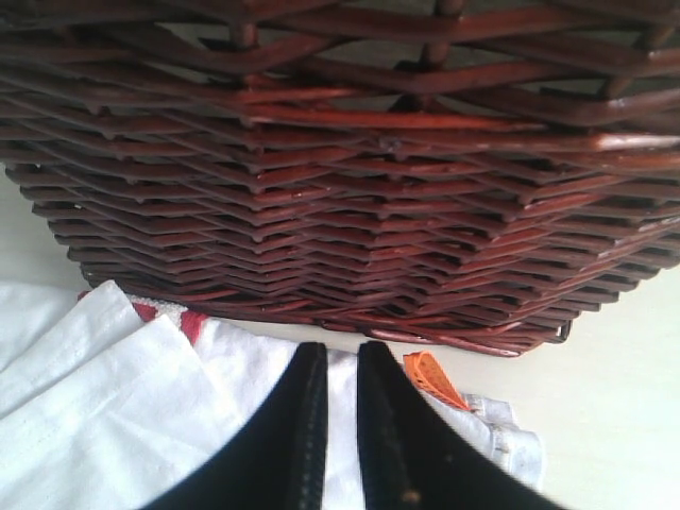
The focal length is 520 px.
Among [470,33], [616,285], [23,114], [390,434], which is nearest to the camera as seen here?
[390,434]

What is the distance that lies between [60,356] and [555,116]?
0.826 ft

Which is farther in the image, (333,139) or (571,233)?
(571,233)

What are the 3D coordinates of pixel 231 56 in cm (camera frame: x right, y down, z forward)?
(-2.5, -4.1, 12.2)

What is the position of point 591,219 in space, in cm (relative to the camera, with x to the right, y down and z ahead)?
(8.7, -0.5, 18.2)

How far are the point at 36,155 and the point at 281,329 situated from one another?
16.9 centimetres

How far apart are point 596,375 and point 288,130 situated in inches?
10.87

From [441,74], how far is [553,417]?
256mm

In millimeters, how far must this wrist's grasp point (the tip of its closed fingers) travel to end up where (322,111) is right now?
66

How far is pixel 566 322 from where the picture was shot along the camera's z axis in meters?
0.284

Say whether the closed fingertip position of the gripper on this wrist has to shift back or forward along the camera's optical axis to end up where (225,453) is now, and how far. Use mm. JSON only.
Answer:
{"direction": "back", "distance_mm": 46}

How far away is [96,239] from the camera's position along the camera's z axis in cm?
23.9

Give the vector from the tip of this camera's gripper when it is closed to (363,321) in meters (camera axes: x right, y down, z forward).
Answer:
(0.013, 0.015, 0.170)

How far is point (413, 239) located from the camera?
0.199 meters

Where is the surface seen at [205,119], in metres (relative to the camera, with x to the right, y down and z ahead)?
(-0.036, -0.031, 0.142)

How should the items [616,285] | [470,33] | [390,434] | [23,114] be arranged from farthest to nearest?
[616,285]
[23,114]
[470,33]
[390,434]

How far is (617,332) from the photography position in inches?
13.43

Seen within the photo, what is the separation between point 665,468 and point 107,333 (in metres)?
0.320

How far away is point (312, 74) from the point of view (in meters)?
0.129

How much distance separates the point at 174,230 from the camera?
20.7 cm

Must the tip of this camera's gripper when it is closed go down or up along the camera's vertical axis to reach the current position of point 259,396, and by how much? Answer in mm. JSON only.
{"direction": "down", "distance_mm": 50}

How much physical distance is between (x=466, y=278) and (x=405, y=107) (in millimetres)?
113

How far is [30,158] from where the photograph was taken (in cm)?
18.0

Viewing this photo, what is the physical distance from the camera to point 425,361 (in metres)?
0.272

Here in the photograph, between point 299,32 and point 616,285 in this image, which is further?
point 616,285

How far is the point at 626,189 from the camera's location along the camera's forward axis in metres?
0.161

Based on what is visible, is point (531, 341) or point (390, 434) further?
point (531, 341)
